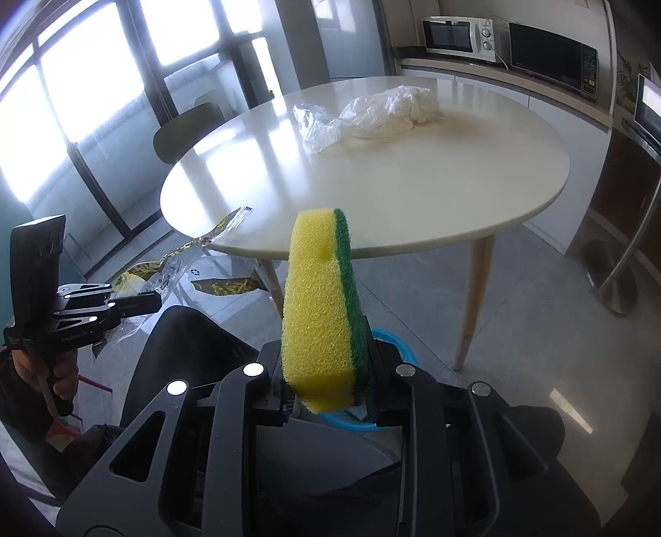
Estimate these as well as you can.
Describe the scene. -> A black gripper holds a yellow-and-green sponge in front of a glossy white table with crumpled clear plastic on top. Behind it, two microwaves sit on a counter, and tall windows let in bright light on the left. A second black gripper is held by a hand at the left, with a torn plastic wrapper beside it.
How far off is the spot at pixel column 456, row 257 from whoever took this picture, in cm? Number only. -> 106.0
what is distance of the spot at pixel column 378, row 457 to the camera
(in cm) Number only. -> 29.1
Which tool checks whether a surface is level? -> A spirit level
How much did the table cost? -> I can't tell the table's price from a photo.
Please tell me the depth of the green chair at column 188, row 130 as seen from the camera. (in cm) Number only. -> 122.7
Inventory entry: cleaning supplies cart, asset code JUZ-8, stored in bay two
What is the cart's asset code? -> The cart's asset code is JUZ-8.
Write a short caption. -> A gripper holds up a sponge beside a round-edged white table in a bright room.
